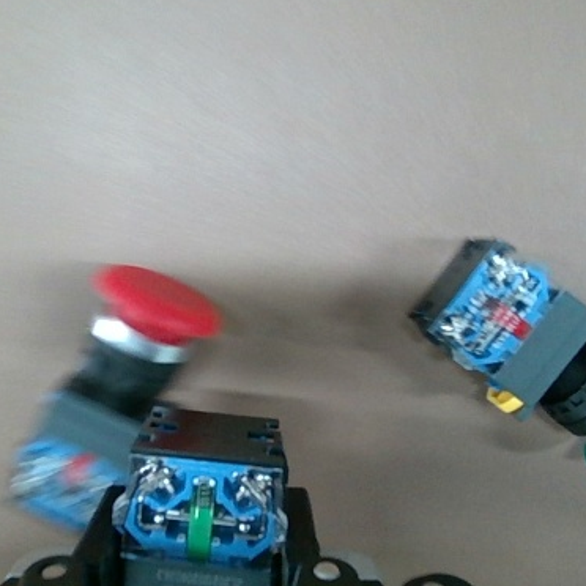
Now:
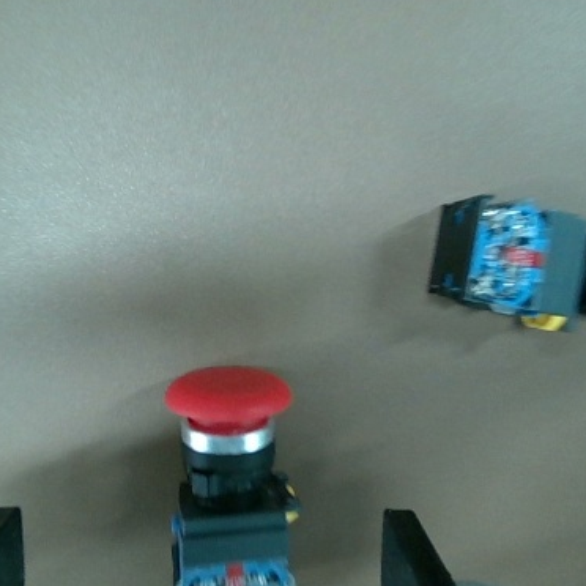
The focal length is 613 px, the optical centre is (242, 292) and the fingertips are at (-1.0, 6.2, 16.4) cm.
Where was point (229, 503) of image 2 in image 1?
[98, 393]
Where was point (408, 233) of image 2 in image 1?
[420, 250]
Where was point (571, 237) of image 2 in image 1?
[569, 326]
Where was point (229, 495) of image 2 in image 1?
[100, 386]
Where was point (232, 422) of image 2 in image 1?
[140, 323]
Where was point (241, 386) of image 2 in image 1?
[170, 298]
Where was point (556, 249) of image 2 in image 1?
[546, 330]
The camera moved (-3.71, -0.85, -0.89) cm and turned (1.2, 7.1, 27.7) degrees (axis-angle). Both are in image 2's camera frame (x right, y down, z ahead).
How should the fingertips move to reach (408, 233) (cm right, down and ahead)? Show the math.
Match in image 1: (420, 250)
Lens distortion: small
Corrected for the turn = (420, 250) rotated by (-1.2, -7.1, -27.7) degrees = (307, 205)
Parallax in x = 307 - 408 = -101 px
Pixels from centre = 307 - 242 = 65 px
Depth = (focal length * move right - pixels from centre * move ahead) / parallax = (613 * (-3.71) - 65 * (-0.89)) / (-101) = (-2274.23 - (-57.85)) / (-101) = -2216.38 / (-101) = 21.9 cm
Right of the camera = (x - centre x) * depth / focal length = (408 - 242) * 21.9 / 613 = 5.9 cm
Down from the camera = (y - centre y) * depth / focal length = (233 - 292) * 21.9 / 613 = -2.1 cm
From the fingertips = (right, down, depth) - fingertips = (5.9, -2.1, 21.9) - (-1.0, 6.2, 16.4) = (6.9, -8.3, 5.5) cm
Would the fingertips close on that exact spot? no
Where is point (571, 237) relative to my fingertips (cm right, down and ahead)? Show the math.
Match in image 1: (569, 326)
Lens distortion: small
Corrected for the turn = (569, 326) rotated by (-1.2, -7.1, -27.7) degrees = (462, 206)
Parallax in x = 462 - 571 = -109 px
Pixels from centre = 462 - 242 = 220 px
Depth = (focal length * move right - pixels from centre * move ahead) / parallax = (613 * (-3.71) - 220 * (-0.89)) / (-109) = (-2274.23 - (-195.8)) / (-109) = -2078.43 / (-109) = 19.1 cm
Right of the camera = (x - centre x) * depth / focal length = (571 - 242) * 19.1 / 613 = 10.3 cm
Down from the camera = (y - centre y) * depth / focal length = (237 - 292) * 19.1 / 613 = -1.7 cm
From the fingertips = (right, down, depth) - fingertips = (10.3, -1.7, 19.1) - (-1.0, 6.2, 16.4) = (11.3, -7.9, 2.7) cm
Would the fingertips close on that exact spot? no
